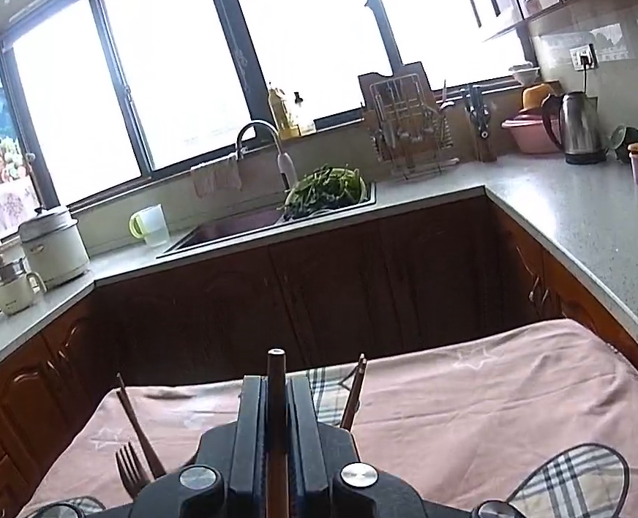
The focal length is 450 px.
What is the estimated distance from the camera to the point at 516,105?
166.5 cm

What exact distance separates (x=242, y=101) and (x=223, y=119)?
133 millimetres

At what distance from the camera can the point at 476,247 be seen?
1.358 meters

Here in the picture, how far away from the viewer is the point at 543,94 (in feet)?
4.866

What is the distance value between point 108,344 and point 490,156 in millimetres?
1640

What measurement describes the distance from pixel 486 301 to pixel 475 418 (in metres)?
0.992

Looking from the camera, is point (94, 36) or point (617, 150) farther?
point (94, 36)

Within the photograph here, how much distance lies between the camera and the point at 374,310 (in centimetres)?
148.1

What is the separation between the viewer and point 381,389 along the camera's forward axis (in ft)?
1.950

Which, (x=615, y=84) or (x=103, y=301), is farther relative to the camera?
(x=103, y=301)

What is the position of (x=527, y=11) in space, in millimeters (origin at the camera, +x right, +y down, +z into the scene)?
(646, -739, 1102)

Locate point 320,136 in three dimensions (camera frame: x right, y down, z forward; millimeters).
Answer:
(14, -516, 1857)

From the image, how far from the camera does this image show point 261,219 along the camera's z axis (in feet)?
5.747

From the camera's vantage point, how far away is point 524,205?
1.003 m

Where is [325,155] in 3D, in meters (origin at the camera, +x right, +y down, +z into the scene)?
(0.034, -0.436, 1.871)

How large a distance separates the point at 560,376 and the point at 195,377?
142.5 cm

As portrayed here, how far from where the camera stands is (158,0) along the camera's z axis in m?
1.930

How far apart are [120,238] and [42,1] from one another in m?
1.489

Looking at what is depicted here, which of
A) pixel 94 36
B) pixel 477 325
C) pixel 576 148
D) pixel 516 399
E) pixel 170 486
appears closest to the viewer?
pixel 170 486

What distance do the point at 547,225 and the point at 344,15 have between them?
4.977 ft

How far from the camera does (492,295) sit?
1.395 meters

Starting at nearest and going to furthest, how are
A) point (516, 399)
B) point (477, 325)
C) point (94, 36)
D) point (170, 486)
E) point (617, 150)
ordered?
point (170, 486) → point (516, 399) → point (617, 150) → point (477, 325) → point (94, 36)

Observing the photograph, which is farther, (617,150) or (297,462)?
(617,150)
